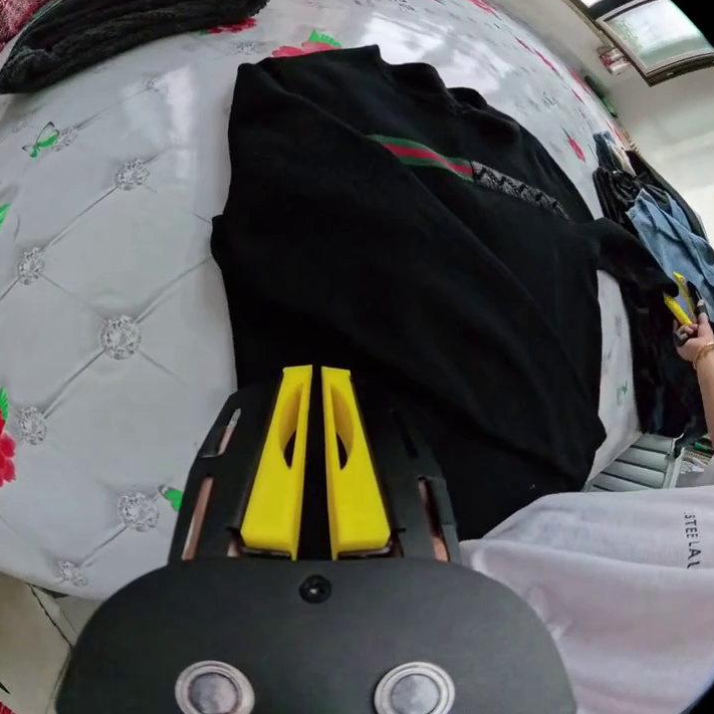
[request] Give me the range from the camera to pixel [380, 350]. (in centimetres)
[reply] It's about 33.6 centimetres away.
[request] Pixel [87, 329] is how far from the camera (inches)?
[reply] About 9.1 inches.
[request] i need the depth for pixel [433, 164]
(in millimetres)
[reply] 389 millimetres, roughly.
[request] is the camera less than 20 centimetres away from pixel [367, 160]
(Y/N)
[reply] N
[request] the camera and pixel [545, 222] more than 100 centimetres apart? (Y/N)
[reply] N
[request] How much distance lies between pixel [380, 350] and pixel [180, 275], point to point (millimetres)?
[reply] About 253 millimetres, straight-line.
